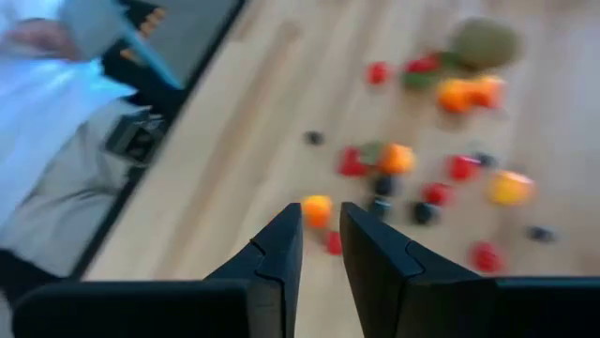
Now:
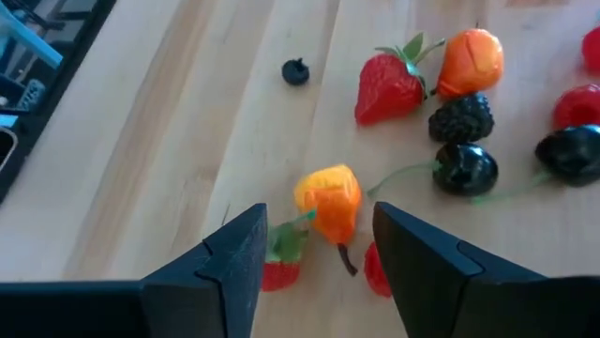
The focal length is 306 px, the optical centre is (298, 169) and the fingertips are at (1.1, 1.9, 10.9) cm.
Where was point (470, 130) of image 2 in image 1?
[386, 191]
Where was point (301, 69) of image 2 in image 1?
[318, 136]
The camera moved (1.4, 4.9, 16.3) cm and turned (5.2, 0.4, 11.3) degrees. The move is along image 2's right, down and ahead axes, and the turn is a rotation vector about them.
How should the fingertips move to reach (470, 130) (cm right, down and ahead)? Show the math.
Match in image 1: (386, 191)
Lens distortion: small
Corrected for the turn = (386, 191) rotated by (-5.2, -0.4, -11.3) degrees = (390, 201)
Parallax in x = 390 - 470 = -80 px
Pixels from centre = 390 - 298 = 92 px
Depth = (focal length × move right - pixels from centre × move ahead) / parallax = (306 × 1.4 - 92 × 16.3) / (-80) = (428.4 - 1499.6) / (-80) = -1071.2 / (-80) = 13.4 cm
Right of the camera = (x - centre x) × depth / focal length = (470 - 298) × 13.4 / 306 = 7.5 cm
Down from the camera = (y - centre y) × depth / focal length = (130 - 169) × 13.4 / 306 = -1.7 cm
Offset = (right, down, depth) - fingertips = (7.5, -1.7, 13.4) - (1.1, 1.9, 10.9) = (6.4, -3.6, 2.5) cm
Between the fingers? no
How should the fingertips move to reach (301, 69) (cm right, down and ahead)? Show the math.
Match in image 1: (318, 136)
Lens distortion: small
Corrected for the turn = (318, 136) rotated by (-5.2, -0.4, -11.3) degrees = (312, 161)
Parallax in y = 161 - 69 = 92 px
Pixels from centre = 161 - 169 = -8 px
Depth = (focal length × move down - pixels from centre × move ahead) / parallax = (306 × 4.9 - (-8) × 16.3) / 92 = (1499.4 - (-130.4)) / 92 = 1629.8 / 92 = 17.7 cm
Right of the camera = (x - centre x) × depth / focal length = (301 - 298) × 17.7 / 306 = 0.2 cm
Down from the camera = (y - centre y) × depth / focal length = (69 - 169) × 17.7 / 306 = -5.8 cm
Offset = (right, down, depth) - fingertips = (0.2, -5.8, 17.7) - (1.1, 1.9, 10.9) = (-0.9, -7.7, 6.8) cm
Between the fingers? no
